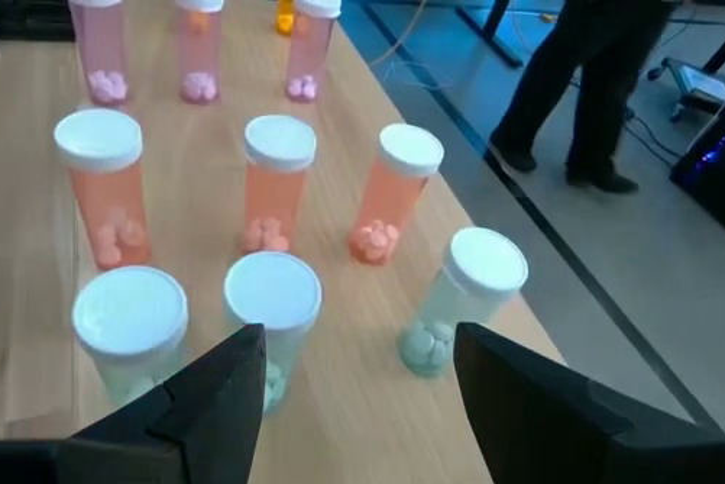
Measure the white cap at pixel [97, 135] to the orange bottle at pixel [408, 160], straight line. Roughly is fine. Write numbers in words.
Eleven centimetres.
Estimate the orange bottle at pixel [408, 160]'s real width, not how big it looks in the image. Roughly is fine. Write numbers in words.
Two centimetres.
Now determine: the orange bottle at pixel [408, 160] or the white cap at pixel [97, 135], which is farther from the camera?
The orange bottle.
